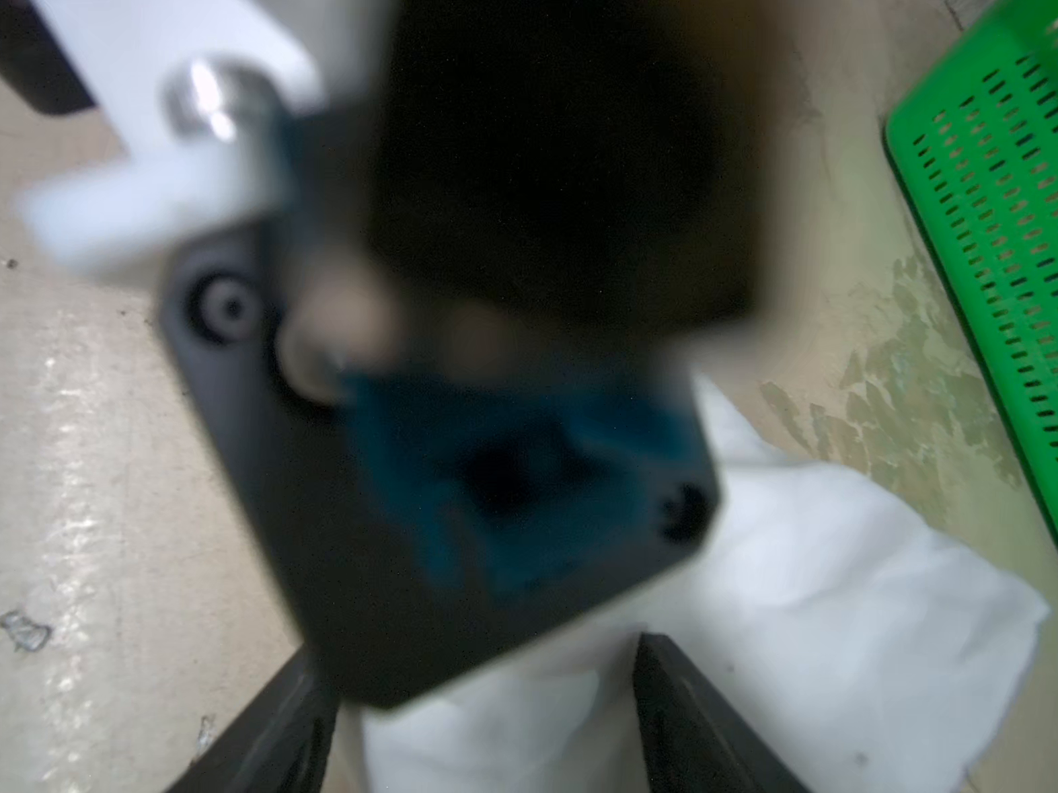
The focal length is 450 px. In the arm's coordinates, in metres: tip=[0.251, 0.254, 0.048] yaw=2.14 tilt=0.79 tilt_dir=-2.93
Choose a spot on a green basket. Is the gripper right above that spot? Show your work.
Green basket: at (1015, 135)
Spot straight below the gripper: (445, 607)
Gap right in the image ≈ 0.265 m
Gap up in the image ≈ 0.194 m
Image right, in the arm's axes = (cos(yaw), sin(yaw)) = (cos(2.14), sin(2.14)) = (-0.539, 0.842)
Image up, in the arm's axes = (-sin(yaw), cos(yaw)) = (-0.842, -0.539)
Move = gap right × image right + gap up × image up = 0.265 × (-0.539, 0.842) + 0.194 × (-0.842, -0.539) = (-0.306, 0.119) m
New position = tip + move = (0.251, 0.254) + (-0.306, 0.119) = (-0.055, 0.373) m
Length of the move = √((-0.306)² + 0.119²) = 0.328 m
Lined up (within 0.02 m)? 0.328 ≥ 0.02, so no
